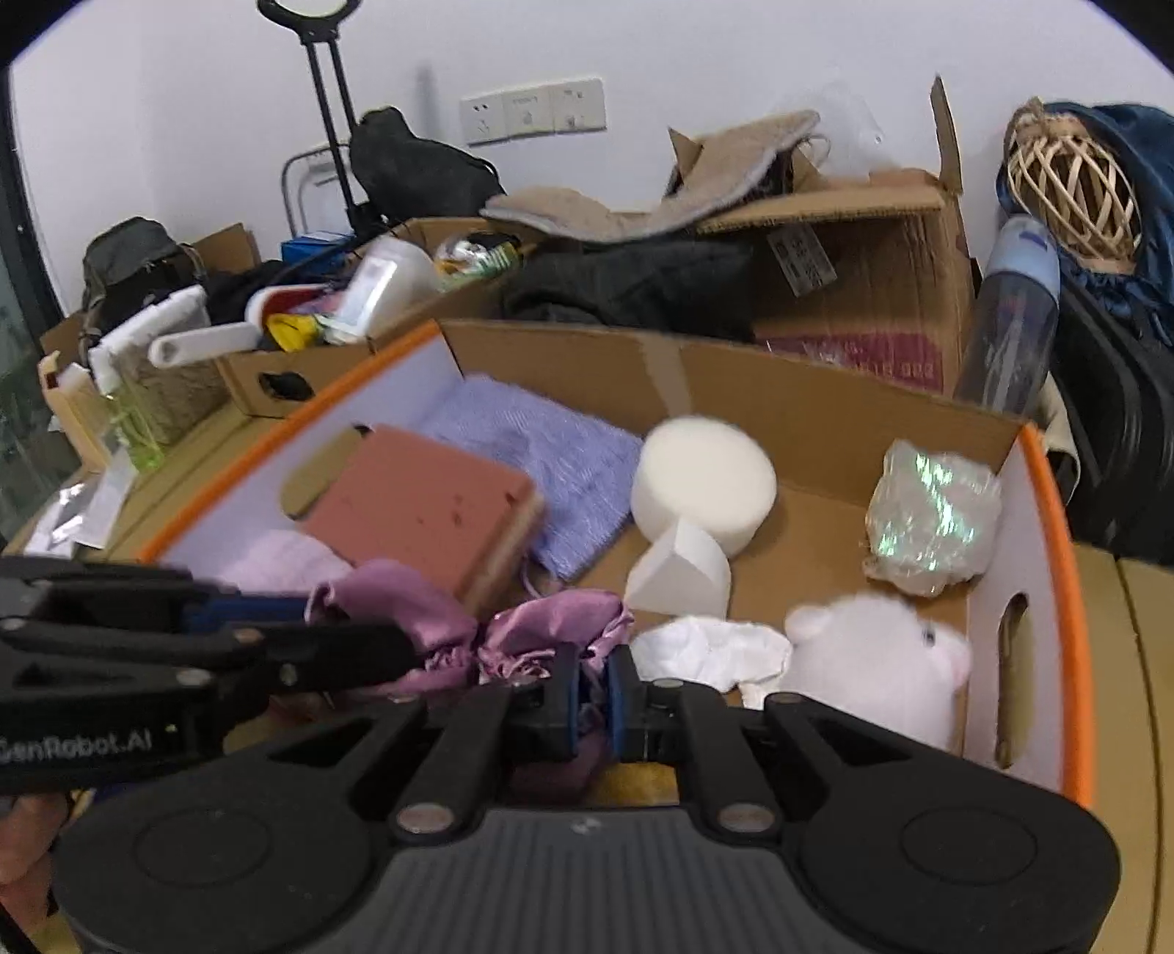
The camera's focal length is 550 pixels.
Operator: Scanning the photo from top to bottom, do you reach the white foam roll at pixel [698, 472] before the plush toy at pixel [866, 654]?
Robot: Yes
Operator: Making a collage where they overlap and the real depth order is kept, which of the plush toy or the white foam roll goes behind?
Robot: The white foam roll
